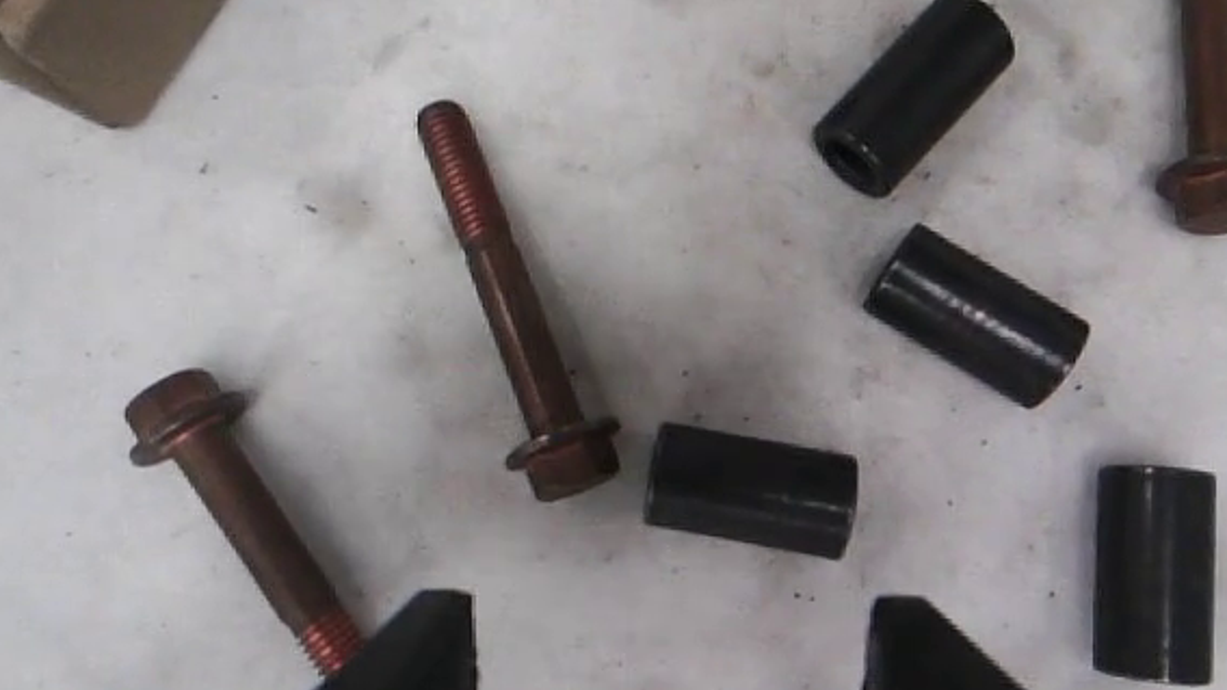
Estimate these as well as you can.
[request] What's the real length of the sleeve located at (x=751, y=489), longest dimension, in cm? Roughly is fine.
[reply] 3 centimetres.
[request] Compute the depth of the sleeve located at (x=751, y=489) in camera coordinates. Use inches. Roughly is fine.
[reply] 7 inches.
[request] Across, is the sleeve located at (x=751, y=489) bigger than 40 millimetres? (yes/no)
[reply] No.
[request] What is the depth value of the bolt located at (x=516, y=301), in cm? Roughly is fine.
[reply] 18 centimetres.
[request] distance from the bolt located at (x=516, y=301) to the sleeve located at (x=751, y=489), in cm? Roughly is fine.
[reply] 5 centimetres.
